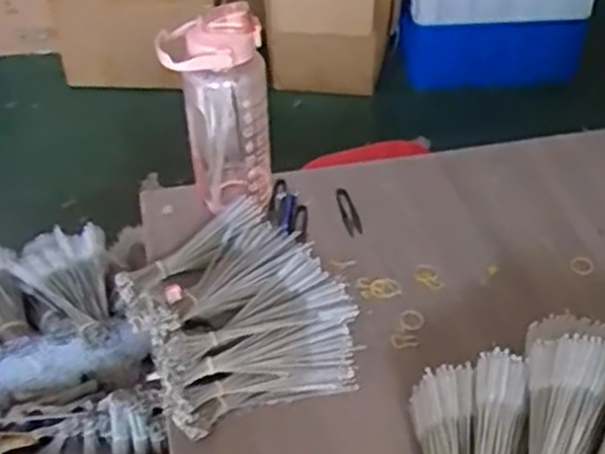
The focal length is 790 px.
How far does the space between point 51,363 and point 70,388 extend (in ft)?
0.175

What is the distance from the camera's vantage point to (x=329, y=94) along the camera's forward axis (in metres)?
2.655

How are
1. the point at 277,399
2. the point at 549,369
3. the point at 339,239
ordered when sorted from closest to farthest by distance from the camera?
the point at 549,369, the point at 277,399, the point at 339,239

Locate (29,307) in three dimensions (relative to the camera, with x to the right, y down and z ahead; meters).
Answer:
(-0.463, 0.137, 1.370)

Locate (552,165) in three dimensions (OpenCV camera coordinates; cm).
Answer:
(37.9, -9.3, 119.0)

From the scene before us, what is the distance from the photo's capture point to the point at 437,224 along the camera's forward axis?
3.777ft

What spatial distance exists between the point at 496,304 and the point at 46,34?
7.253 ft

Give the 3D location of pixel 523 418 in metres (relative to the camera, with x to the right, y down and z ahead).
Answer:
(0.216, 0.188, 0.756)

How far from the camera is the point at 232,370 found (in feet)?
2.917

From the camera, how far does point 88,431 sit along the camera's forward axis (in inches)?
46.87

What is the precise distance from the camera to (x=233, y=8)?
40.38 inches

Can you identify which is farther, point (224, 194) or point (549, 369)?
point (224, 194)

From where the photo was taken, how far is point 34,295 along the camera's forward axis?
4.496ft

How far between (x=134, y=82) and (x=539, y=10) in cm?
139.6

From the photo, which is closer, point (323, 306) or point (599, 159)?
point (323, 306)

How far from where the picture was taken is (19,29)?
2.762 metres

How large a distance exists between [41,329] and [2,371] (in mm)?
90

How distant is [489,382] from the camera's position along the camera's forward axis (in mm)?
790

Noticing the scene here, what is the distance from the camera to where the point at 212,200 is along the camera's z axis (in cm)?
119.7

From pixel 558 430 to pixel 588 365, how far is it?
0.075 metres

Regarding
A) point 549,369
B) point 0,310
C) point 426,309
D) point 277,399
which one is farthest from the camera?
point 0,310

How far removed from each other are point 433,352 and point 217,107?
16.65 inches

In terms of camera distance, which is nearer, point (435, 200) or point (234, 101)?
point (234, 101)
